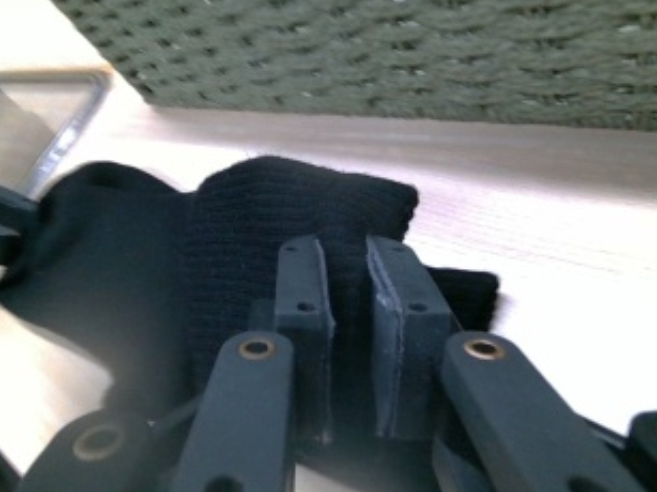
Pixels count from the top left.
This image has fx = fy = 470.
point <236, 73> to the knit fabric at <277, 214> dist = 12.2 cm
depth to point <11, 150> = 34.8 cm
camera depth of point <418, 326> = 7.5 cm
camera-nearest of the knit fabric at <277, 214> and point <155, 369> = the knit fabric at <277, 214>
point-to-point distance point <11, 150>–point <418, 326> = 38.8 cm
